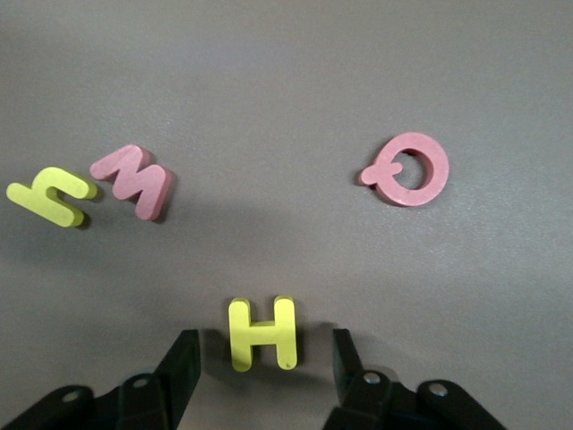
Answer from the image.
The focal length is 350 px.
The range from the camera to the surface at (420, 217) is 0.160 meters.
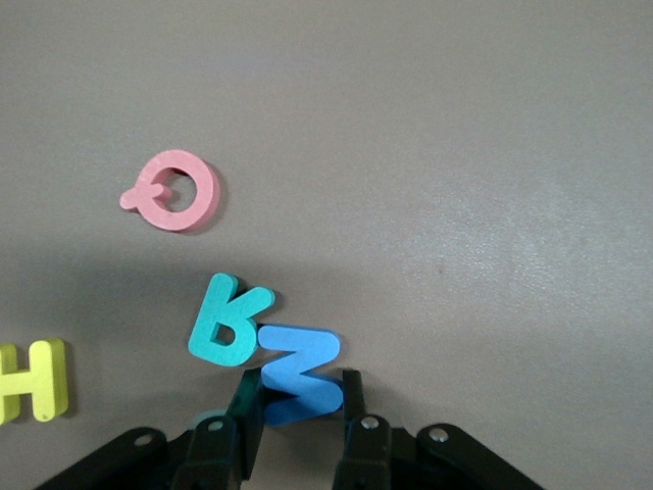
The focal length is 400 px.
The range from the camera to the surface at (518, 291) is 0.158 meters.
